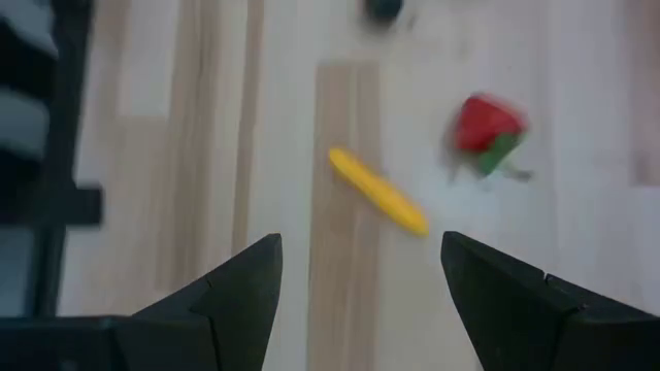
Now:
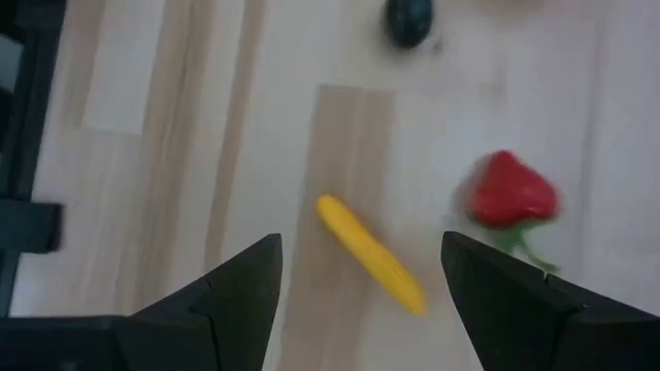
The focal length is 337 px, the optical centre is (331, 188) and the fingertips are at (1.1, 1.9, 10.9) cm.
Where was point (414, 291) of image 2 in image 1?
[418, 213]
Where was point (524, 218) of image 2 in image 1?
[499, 140]
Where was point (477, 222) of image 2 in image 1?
[462, 150]
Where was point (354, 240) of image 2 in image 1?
[362, 180]
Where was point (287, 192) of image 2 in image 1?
[301, 149]
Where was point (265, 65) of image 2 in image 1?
[270, 51]
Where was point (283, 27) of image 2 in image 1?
[280, 20]
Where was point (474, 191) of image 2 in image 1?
[456, 126]
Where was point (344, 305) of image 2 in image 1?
[360, 239]
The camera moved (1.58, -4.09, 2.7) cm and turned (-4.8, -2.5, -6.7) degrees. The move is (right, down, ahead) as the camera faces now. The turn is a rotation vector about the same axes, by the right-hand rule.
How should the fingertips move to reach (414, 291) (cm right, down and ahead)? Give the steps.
Same point in image 1: (418, 213)
Lens distortion: small
With the camera's turn undone = (418, 213) rotated by (4.8, 2.5, 6.7) degrees = (432, 196)
Parallax in y = 196 - 291 = -95 px
Pixels from centre = 196 - 188 = 8 px
Depth = (focal length * move down - pixels from centre * move ahead) / parallax = (337 * (-4.09) - 8 * 2.7) / (-95) = (-1378.33 - 21.6) / (-95) = -1399.93 / (-95) = 14.7 cm
Right of the camera = (x - centre x) * depth / focal length = (414 - 331) * 14.7 / 337 = 3.6 cm
Down from the camera = (y - centre y) * depth / focal length = (291 - 188) * 14.7 / 337 = 4.5 cm
From the fingertips = (right, down, depth) - fingertips = (3.6, 4.5, 14.7) - (1.1, 1.9, 10.9) = (2.5, 2.6, 3.8) cm
Between the fingers? no
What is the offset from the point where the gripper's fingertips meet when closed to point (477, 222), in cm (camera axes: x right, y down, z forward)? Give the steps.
Same point in image 1: (462, 150)
Lens distortion: small
With the camera's turn undone = (462, 150) rotated by (4.8, 2.5, 6.7) degrees = (486, 137)
Parallax in y = 137 - 222 = -85 px
Pixels from centre = 137 - 188 = -51 px
Depth = (focal length * move down - pixels from centre * move ahead) / parallax = (337 * (-4.09) - (-51) * 2.7) / (-85) = (-1378.33 - (-137.7)) / (-85) = -1240.63 / (-85) = 14.6 cm
Right of the camera = (x - centre x) * depth / focal length = (477 - 331) * 14.6 / 337 = 6.3 cm
Down from the camera = (y - centre y) * depth / focal length = (222 - 188) * 14.6 / 337 = 1.5 cm
From the fingertips = (right, down, depth) - fingertips = (6.3, 1.5, 14.6) - (1.1, 1.9, 10.9) = (5.2, -0.4, 3.7) cm
Between the fingers? no
